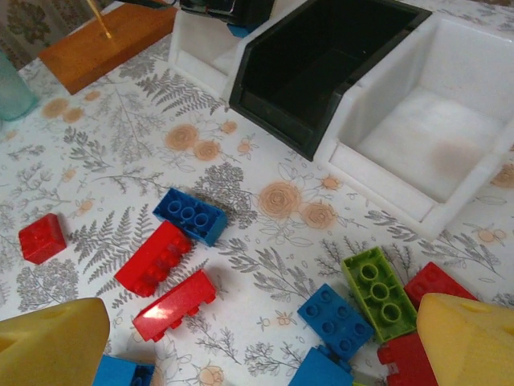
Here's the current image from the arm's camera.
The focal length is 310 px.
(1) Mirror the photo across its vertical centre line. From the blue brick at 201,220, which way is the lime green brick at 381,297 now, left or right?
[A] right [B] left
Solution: [B] left
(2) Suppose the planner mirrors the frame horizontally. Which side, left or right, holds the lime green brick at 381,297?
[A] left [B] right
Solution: [A] left
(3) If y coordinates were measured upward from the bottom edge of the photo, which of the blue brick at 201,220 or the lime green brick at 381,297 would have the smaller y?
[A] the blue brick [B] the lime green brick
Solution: [B] the lime green brick
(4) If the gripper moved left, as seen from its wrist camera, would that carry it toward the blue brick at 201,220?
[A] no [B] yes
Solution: [B] yes
